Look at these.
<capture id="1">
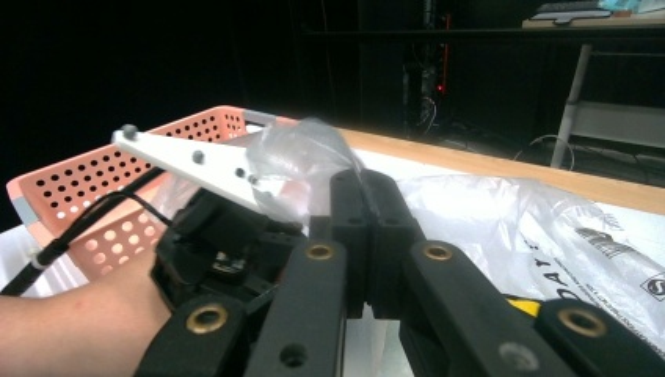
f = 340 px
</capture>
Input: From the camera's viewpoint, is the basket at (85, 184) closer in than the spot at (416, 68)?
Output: Yes.
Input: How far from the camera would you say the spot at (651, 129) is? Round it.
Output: Around 1.3 meters.
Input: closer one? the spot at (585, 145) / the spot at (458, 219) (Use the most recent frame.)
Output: The spot at (458, 219).
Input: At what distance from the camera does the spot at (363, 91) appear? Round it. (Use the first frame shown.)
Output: Around 1.6 meters.
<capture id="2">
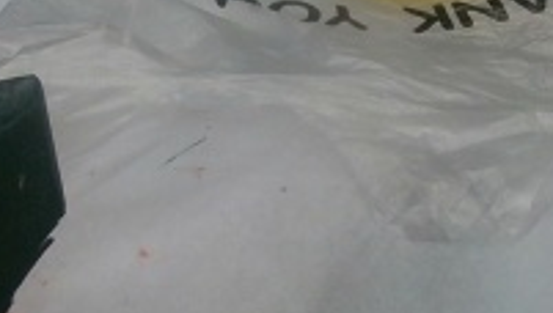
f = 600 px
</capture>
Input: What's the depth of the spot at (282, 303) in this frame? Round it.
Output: Around 0.2 meters.
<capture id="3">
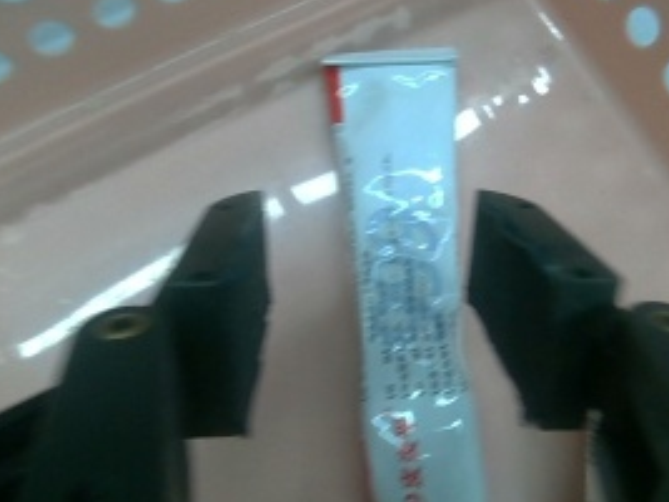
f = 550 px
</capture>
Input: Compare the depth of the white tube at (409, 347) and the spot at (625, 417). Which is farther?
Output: The white tube at (409, 347).
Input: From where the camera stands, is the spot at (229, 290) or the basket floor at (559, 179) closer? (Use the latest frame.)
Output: The spot at (229, 290).
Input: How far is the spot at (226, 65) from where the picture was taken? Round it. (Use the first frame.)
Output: Around 1.3 meters.
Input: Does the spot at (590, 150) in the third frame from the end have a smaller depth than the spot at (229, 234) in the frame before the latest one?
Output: No.
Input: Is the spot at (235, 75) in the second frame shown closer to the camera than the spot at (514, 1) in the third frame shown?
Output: No.
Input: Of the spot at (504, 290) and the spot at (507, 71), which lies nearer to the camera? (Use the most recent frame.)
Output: The spot at (504, 290).
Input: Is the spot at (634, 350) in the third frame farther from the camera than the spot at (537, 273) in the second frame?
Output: No.
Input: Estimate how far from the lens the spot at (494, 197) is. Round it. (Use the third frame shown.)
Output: Around 0.1 meters.
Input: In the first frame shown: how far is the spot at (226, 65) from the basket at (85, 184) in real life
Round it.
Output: Around 1.0 meters.
